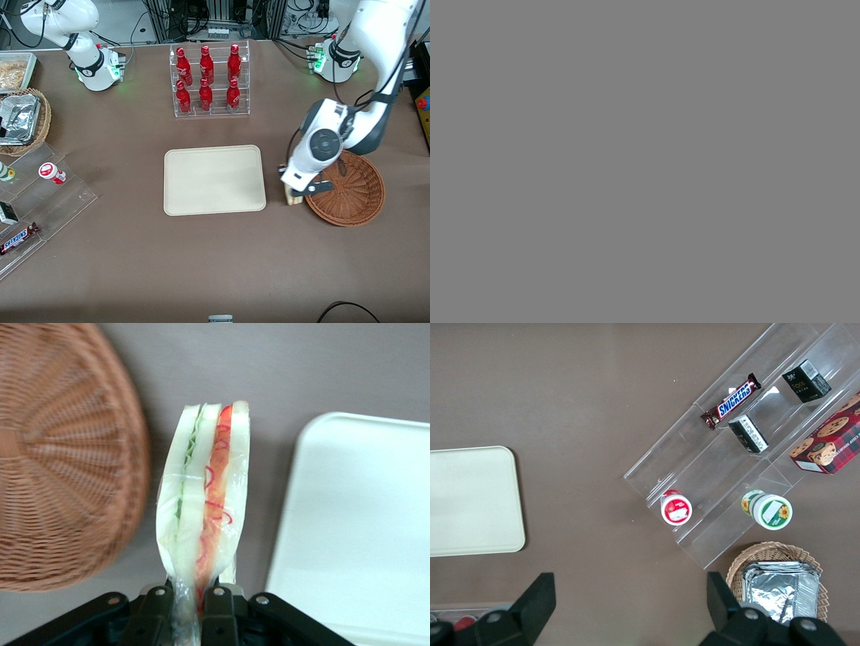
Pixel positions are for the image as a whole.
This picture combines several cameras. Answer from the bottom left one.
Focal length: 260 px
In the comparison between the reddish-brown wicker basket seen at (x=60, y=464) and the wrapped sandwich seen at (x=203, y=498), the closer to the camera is the wrapped sandwich.
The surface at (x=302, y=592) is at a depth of 31.0 cm.
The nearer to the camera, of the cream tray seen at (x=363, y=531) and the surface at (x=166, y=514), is the surface at (x=166, y=514).
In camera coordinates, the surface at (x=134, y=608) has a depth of 11.2 cm.
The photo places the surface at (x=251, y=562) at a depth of 30.1 cm.
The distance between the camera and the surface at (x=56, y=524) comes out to 28.6 cm.
